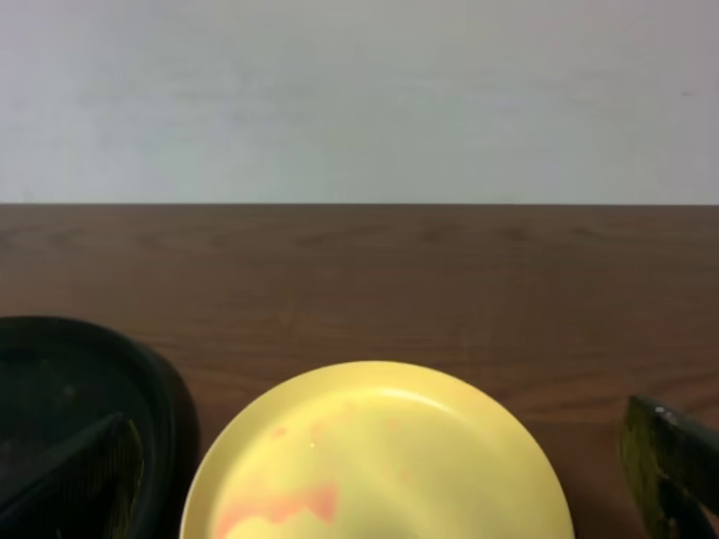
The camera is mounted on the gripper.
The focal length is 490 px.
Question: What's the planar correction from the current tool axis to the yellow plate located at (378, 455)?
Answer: Right by 0.7 cm; down by 15.2 cm

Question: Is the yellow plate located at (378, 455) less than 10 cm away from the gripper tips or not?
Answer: No

